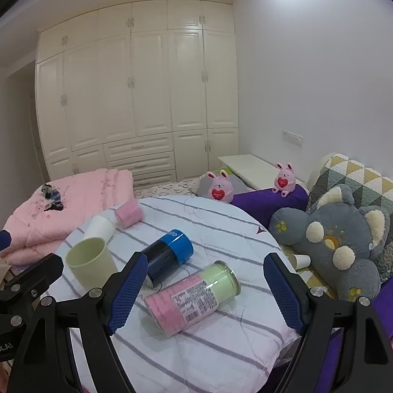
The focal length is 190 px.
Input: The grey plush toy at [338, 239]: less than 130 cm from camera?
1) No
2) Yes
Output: 2) Yes
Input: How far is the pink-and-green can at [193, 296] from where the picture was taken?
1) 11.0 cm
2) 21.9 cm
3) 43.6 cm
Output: 2) 21.9 cm
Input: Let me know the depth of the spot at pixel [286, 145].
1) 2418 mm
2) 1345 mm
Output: 2) 1345 mm
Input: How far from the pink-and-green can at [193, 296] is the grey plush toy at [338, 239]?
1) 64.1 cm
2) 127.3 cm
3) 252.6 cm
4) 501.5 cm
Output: 1) 64.1 cm
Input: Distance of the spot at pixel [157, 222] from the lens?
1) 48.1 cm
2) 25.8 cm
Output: 1) 48.1 cm
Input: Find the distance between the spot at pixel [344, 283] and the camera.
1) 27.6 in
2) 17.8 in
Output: 2) 17.8 in
